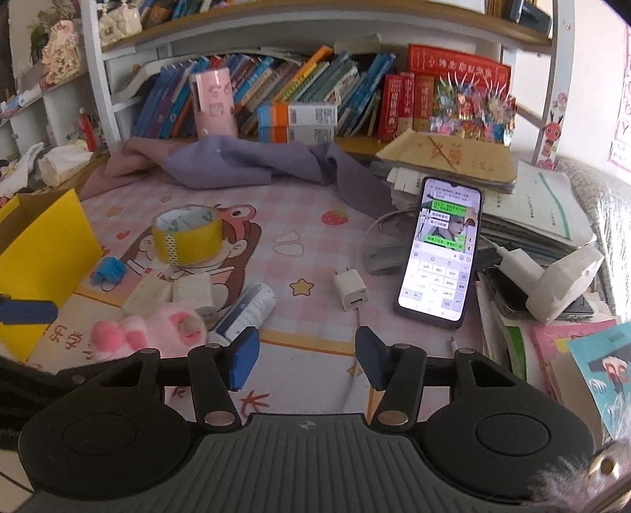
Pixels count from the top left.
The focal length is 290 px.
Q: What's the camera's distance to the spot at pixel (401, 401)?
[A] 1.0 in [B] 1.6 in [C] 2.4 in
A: [C] 2.4 in
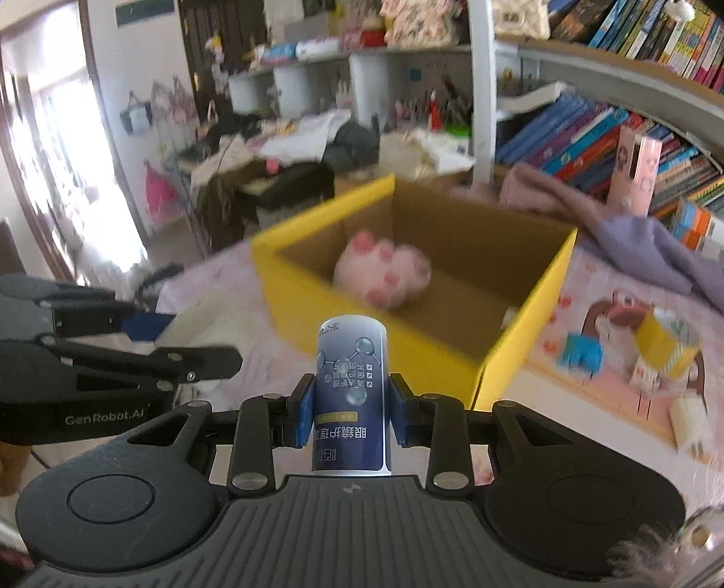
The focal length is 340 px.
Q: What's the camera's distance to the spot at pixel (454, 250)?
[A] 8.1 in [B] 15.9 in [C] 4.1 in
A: [B] 15.9 in
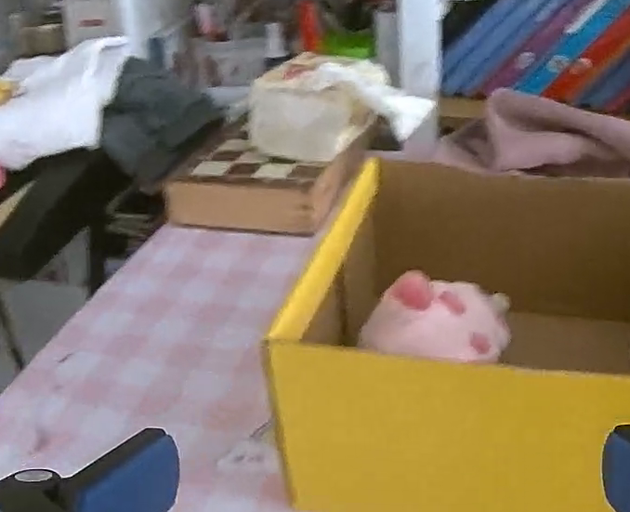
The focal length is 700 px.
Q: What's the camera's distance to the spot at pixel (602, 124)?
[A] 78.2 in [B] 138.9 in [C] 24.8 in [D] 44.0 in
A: [C] 24.8 in
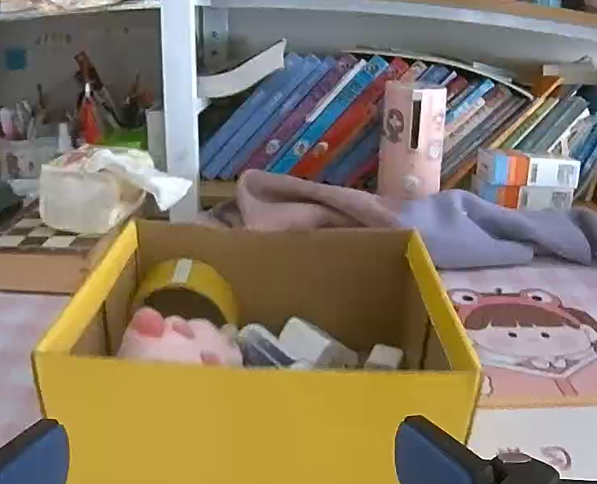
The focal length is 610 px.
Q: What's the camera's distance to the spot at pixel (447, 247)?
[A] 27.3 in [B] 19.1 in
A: [A] 27.3 in
